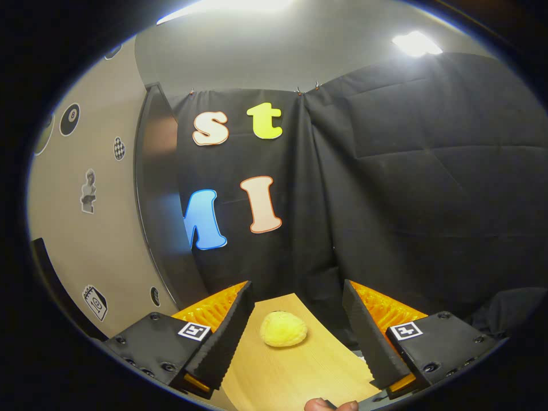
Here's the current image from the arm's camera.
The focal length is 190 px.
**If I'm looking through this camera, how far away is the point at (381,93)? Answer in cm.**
55cm

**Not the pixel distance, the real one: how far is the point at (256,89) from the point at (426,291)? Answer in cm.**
149cm

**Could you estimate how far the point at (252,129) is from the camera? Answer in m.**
0.88m

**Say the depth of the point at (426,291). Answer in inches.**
19in

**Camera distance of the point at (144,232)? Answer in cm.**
29cm

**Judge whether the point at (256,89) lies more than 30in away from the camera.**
yes

